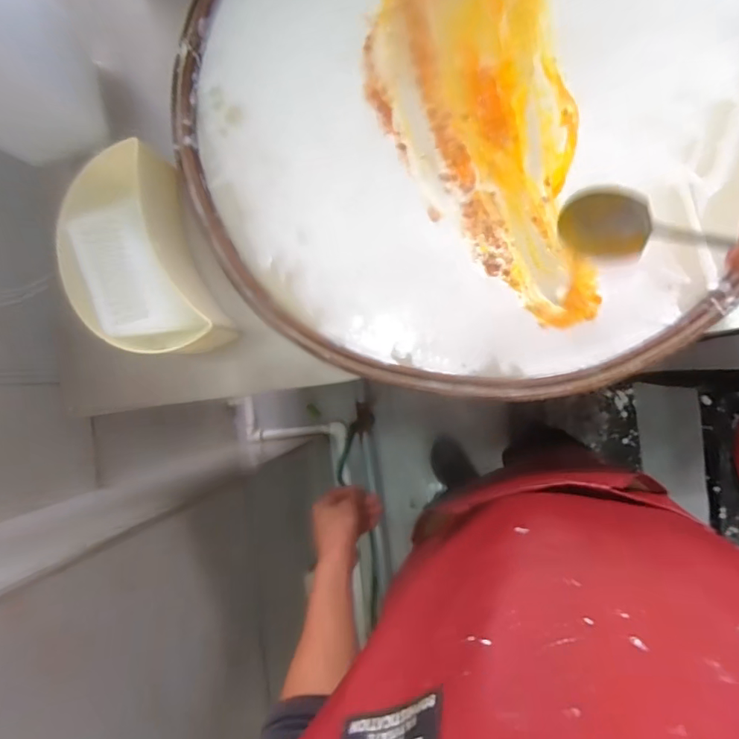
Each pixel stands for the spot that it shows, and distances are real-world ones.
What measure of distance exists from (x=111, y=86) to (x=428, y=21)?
41.4cm

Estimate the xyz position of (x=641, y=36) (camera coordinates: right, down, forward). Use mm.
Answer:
(264, -323, 467)

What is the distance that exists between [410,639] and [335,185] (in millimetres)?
435

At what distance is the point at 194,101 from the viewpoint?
1.742ft

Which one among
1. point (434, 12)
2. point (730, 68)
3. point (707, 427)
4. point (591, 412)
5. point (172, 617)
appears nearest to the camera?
point (730, 68)

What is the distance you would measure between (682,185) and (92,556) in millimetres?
667

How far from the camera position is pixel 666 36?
1.503ft

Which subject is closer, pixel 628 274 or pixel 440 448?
pixel 628 274

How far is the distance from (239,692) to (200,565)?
212 mm

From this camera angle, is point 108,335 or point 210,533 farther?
point 210,533

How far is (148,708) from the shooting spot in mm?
522

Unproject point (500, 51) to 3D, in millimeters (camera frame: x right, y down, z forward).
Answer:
(136, -330, 498)

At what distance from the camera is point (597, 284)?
1.508 ft

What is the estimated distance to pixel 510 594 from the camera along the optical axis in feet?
0.92

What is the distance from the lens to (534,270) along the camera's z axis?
0.49 metres

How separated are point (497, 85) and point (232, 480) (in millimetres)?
662

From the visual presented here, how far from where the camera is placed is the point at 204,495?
27.08 inches

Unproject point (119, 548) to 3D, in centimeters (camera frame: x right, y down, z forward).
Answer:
(-26.3, 18.9, 50.6)

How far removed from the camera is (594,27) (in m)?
0.48

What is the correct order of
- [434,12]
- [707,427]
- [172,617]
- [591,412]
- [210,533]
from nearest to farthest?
[434,12] < [172,617] < [210,533] < [707,427] < [591,412]

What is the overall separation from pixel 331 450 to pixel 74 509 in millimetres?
790

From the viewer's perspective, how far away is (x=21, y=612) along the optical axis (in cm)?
37.8
